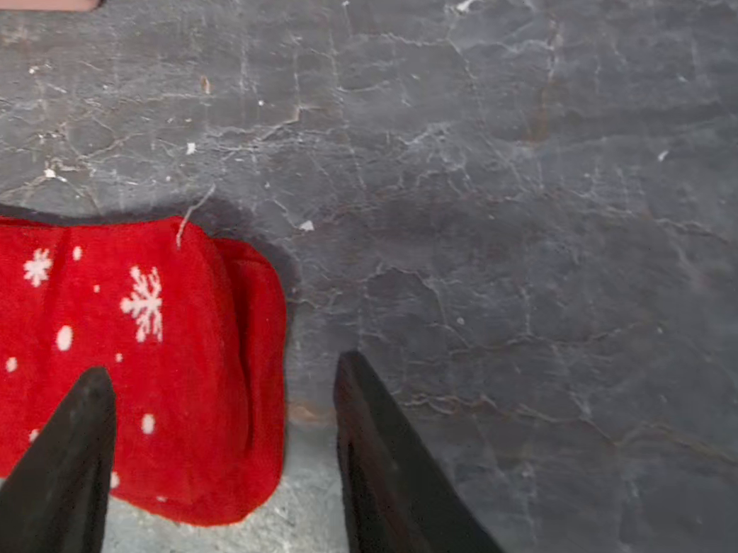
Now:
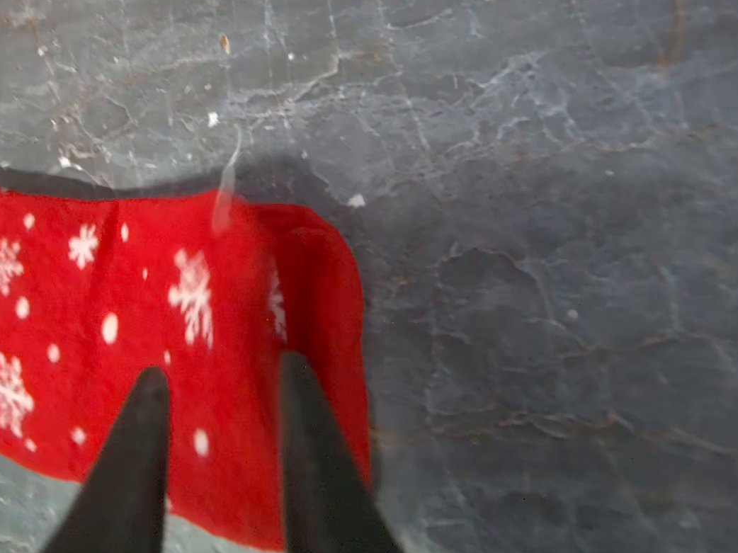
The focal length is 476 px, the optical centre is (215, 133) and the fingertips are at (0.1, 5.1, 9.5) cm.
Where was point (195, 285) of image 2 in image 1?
[147, 295]
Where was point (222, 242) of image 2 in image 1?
[176, 257]
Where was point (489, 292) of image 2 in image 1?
[403, 302]
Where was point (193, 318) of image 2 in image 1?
[144, 322]
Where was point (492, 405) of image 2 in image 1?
[400, 390]
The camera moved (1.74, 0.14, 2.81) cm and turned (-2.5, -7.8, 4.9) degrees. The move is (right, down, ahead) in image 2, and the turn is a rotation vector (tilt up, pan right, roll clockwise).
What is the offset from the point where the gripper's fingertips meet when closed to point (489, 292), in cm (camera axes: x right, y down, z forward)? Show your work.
In image 1: (403, 302)
Lens distortion: small, but non-square pixels can throw off triangulation
Depth ~ 12.1 cm
Right of the camera ~ 7.0 cm
Down from the camera ~ 3.8 cm
From the fingertips = (right, down, depth) - fingertips = (7.0, 3.8, 12.1) - (0.1, 5.1, 9.5) = (6.9, -1.3, 2.6) cm
If I closed now, would that point be between the fingertips? no
